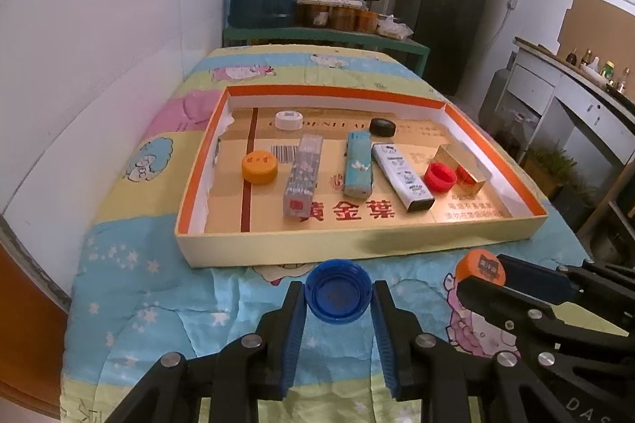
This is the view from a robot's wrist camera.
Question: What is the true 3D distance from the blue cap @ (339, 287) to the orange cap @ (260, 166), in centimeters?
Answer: Roughly 12.5 cm

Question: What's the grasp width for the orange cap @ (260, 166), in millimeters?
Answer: Roughly 29 mm

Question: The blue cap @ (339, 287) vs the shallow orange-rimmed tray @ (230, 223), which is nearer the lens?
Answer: The blue cap

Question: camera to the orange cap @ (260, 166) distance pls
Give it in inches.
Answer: Roughly 8.1 in

